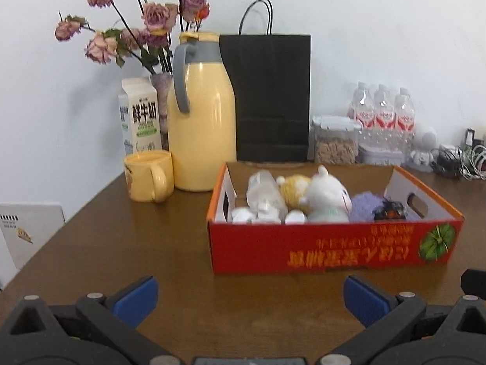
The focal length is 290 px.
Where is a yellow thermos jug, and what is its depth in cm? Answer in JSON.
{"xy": [202, 103], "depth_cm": 50.7}
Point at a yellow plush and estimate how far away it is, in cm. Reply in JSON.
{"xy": [293, 187], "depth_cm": 42.5}
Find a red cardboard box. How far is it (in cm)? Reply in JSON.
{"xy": [241, 248], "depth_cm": 31.8}
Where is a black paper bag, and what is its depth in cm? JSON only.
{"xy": [267, 68], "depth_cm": 61.2}
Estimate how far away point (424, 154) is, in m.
0.736
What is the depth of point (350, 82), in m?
0.713
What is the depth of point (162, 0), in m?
0.628
